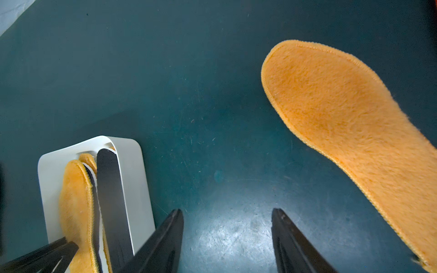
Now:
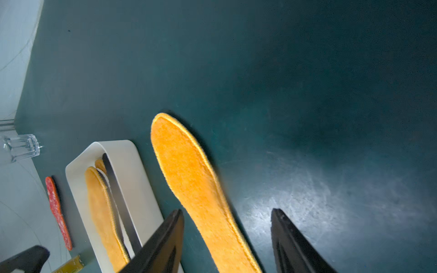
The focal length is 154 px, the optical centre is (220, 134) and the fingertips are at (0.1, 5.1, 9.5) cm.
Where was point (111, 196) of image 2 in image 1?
[95, 197]
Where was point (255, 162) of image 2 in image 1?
[271, 183]
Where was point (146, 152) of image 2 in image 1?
[149, 156]
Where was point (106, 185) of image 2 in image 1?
[92, 184]
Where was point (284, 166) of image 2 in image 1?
[298, 191]
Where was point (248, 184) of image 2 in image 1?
[260, 202]
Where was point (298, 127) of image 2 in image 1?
[315, 160]
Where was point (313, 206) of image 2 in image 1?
[317, 228]
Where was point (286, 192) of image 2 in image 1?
[296, 213]
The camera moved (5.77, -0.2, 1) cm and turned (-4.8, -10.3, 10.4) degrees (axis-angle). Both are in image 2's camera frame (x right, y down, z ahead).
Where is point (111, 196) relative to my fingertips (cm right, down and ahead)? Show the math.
In image 1: (95, 197)
Lens distortion: small
Without the rotation = (95, 197) rotated by (4.8, 10.3, -10.4) degrees = (148, 193)
Parallax in x = 148 − 111 = 37 px
Pixels from centre = 148 − 220 = -72 px
Depth = (focal length × move right − pixels from centre × move ahead) ÷ parallax = (154 × 5.77 − (-72) × 1) ÷ 37 = (888.58 − (-72)) ÷ 37 = 960.58 ÷ 37 = 26.0 cm
Right of the camera ≈ -18.7 cm
Down from the camera ≈ 10.0 cm
From the fingertips = (right, down, depth) − fingertips = (-18.7, 10.0, 26.0) − (0.1, 5.1, 9.5) = (-18.8, 4.9, 16.5) cm
Between the fingers? no
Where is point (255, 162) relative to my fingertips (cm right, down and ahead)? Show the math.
In image 1: (271, 183)
Lens distortion: small
Without the rotation = (271, 183) rotated by (4.8, 10.3, -10.4) degrees = (310, 160)
Parallax in x = 310 − 255 = 55 px
Pixels from centre = 310 − 220 = 90 px
Depth = (focal length × move right − pixels from centre × move ahead) ÷ parallax = (154 × 5.77 − 90 × 1) ÷ 55 = (888.58 − 90) ÷ 55 = 798.58 ÷ 55 = 14.5 cm
Right of the camera ≈ 3.2 cm
Down from the camera ≈ 2.5 cm
From the fingertips = (right, down, depth) − fingertips = (3.2, 2.5, 14.5) − (0.1, 5.1, 9.5) = (3.1, -2.6, 5.0) cm
Between the fingers? no
